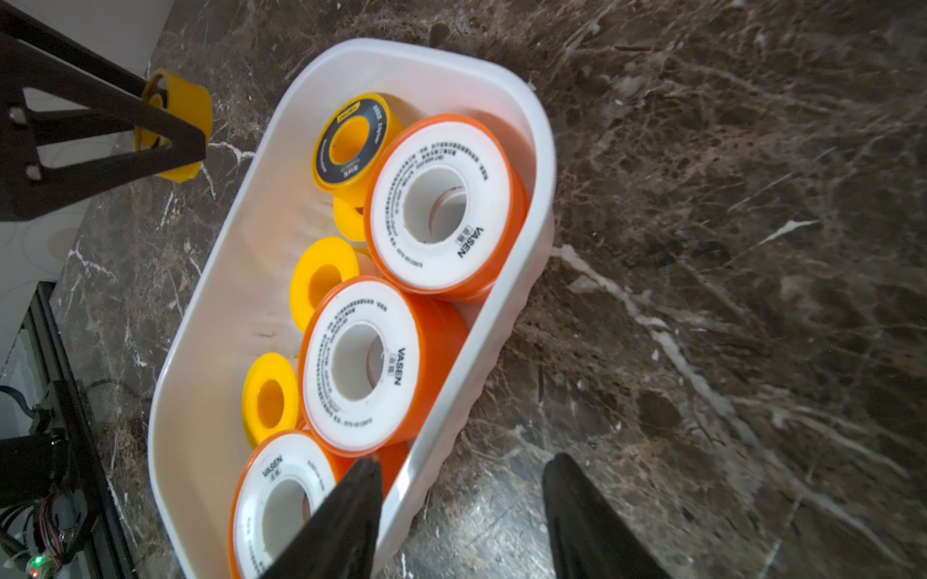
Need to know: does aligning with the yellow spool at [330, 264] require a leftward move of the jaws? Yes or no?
Yes.
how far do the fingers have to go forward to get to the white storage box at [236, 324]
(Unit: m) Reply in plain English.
The approach-axis offset between the TCP and the white storage box at [236, 324] is 0.108 m.
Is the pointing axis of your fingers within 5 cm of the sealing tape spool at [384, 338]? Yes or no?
Yes.
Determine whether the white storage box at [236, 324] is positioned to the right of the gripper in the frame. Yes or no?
No.
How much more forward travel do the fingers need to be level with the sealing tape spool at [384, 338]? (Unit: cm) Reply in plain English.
In the pointing direction, the distance still to close between the jaws and the sealing tape spool at [384, 338] is 5.3 cm.
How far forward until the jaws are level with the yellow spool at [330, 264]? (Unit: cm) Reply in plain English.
Along the gripper's pointing direction, the yellow spool at [330, 264] lies ahead of the fingertips by 11.9 cm.
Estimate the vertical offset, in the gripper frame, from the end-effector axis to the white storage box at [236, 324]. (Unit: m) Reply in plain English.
The up/down move of the end effector in its own frame that lines it up with the white storage box at [236, 324] is 0.022 m down.
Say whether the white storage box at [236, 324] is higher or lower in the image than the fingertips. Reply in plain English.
In the image, the white storage box at [236, 324] appears higher than the fingertips.
